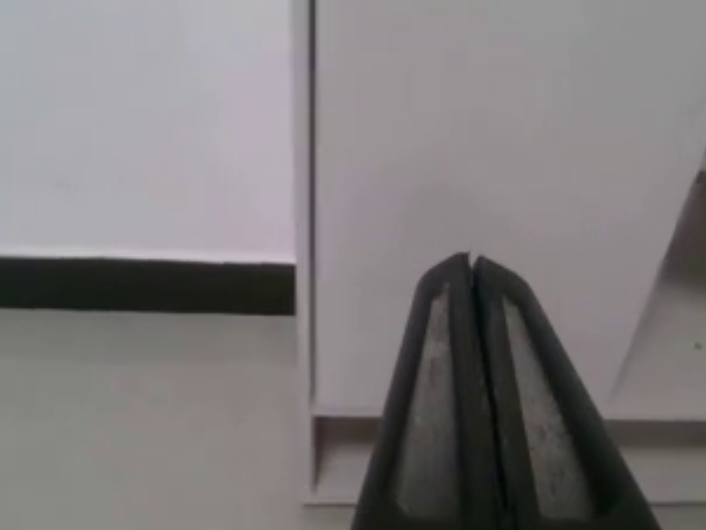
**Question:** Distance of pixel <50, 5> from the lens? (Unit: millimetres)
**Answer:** roughly 580 mm

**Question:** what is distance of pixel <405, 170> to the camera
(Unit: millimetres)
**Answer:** roughly 395 mm

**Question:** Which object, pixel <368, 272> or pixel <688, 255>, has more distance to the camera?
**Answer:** pixel <688, 255>

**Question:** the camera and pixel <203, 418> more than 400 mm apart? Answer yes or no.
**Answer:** yes

